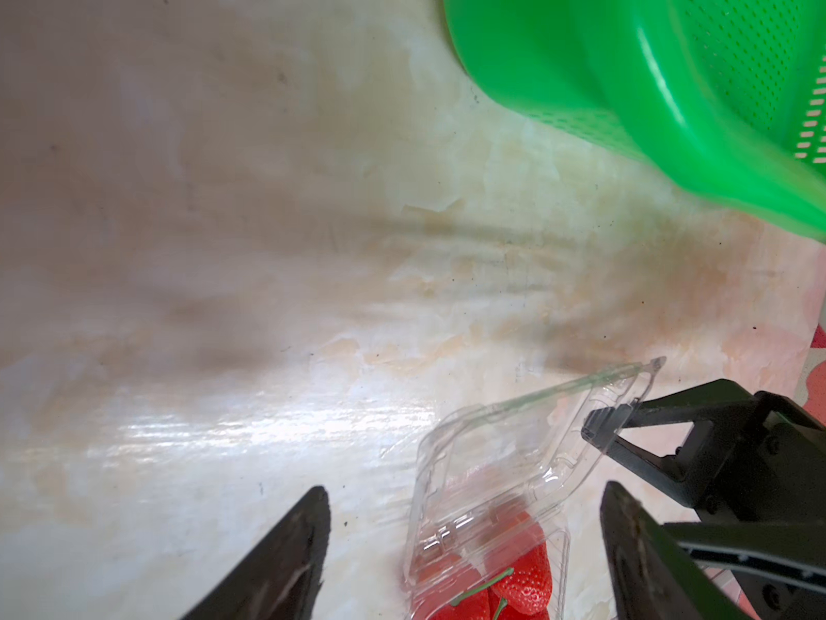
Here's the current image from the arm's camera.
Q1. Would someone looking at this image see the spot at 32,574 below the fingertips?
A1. Yes.

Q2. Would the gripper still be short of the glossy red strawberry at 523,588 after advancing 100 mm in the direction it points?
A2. no

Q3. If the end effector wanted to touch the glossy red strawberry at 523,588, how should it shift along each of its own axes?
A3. You'd move 3 cm to the right, 13 cm down and 4 cm forward.

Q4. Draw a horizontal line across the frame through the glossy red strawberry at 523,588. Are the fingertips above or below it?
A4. In the frame, the fingertips are above the glossy red strawberry at 523,588.

